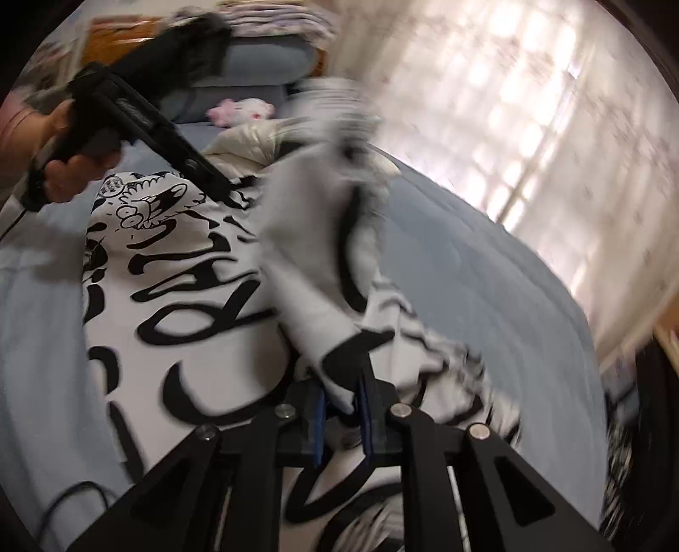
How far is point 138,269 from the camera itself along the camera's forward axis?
0.199 meters

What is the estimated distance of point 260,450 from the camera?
6.1cm

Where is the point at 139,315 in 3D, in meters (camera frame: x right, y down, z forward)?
(-0.166, 0.018, 0.170)

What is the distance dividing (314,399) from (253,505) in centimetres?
4.9

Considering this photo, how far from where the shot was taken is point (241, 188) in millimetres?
356

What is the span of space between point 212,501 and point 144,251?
0.260m

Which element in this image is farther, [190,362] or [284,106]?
[284,106]

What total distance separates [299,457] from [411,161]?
1.379 m

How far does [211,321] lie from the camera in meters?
0.195

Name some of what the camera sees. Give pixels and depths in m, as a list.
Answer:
- white shirt (178, 297): 0.199 m
- blue bed (488, 276): 0.513 m

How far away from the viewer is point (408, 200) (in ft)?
2.227

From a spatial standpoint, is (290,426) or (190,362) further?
(190,362)

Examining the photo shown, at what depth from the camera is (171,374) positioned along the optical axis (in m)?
0.152

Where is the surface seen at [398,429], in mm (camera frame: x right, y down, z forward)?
(18, 43, 73)

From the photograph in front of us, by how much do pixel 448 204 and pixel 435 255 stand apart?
20.46 inches

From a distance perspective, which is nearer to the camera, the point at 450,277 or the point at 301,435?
the point at 301,435

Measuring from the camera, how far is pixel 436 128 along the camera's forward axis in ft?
3.359

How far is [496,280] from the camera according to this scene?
0.523 m
